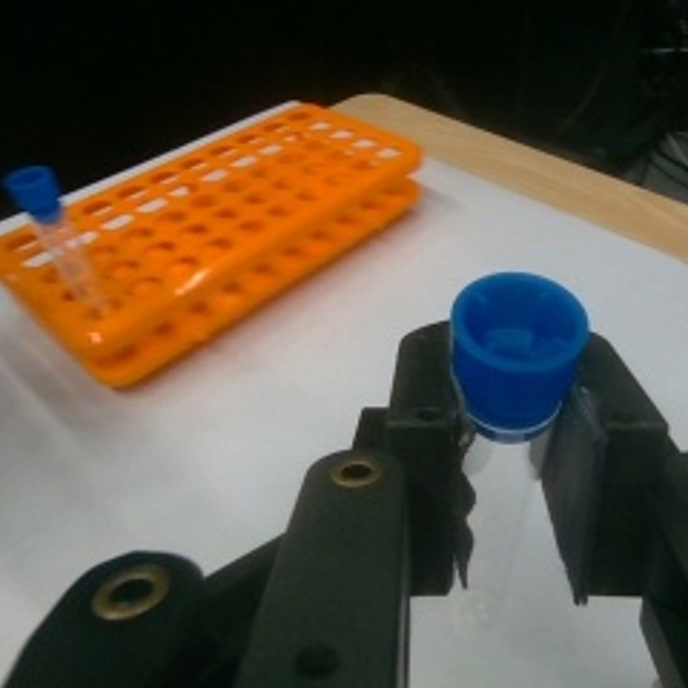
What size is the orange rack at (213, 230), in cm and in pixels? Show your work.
Actual size ≈ 23.9 cm
Edges: (41, 321), (416, 148)
Size in pixels = √((416 - 41)² + (321 - 148)²) = 413 px
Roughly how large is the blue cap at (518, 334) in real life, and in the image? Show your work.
Actual size ≈ 2.4 cm
Edges: (518, 273), (518, 440)
Size in pixels = 440 - 273 = 167 px
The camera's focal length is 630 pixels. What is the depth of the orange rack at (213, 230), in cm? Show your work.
Distance = focal length × actual size / size in pixels = 630 × 23.9 / 413 = 36.5 cm
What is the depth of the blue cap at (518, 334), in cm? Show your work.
Distance = focal length × actual size / size in pixels = 630 × 2.4 / 167 = 9.1 cm
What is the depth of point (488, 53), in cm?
147.5
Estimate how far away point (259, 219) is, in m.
0.353
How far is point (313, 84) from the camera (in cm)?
138.2
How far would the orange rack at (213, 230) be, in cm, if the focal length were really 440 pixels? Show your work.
Distance = focal length × actual size / size in pixels = 440 × 23.9 / 413 = 25.5 cm
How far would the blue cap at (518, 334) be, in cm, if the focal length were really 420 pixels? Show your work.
Distance = focal length × actual size / size in pixels = 420 × 2.4 / 167 = 6.0 cm
